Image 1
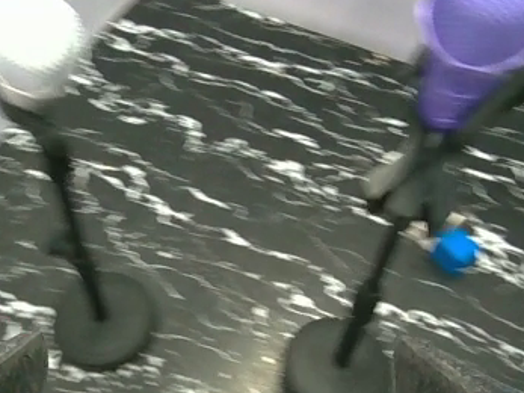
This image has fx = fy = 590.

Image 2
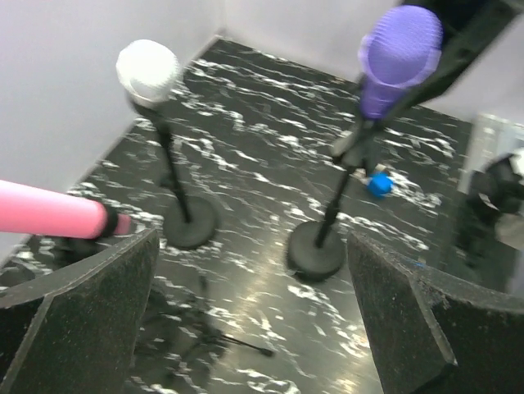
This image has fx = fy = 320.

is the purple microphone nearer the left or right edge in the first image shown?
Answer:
right
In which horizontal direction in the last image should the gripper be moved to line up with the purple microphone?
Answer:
right
